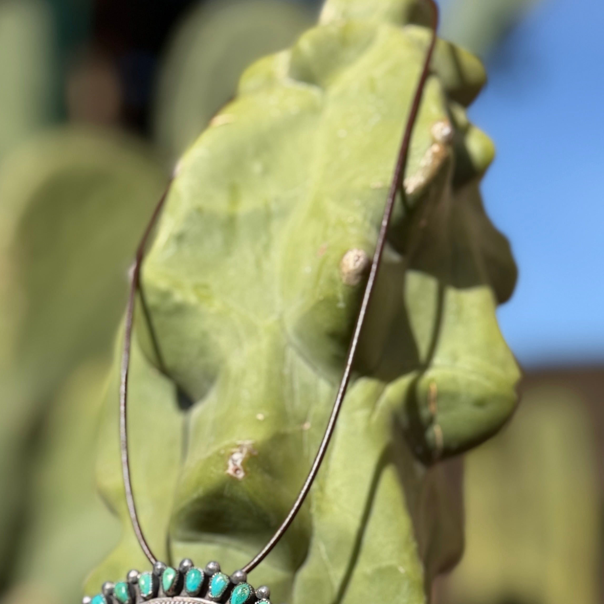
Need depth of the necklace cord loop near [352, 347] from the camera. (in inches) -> 13.5
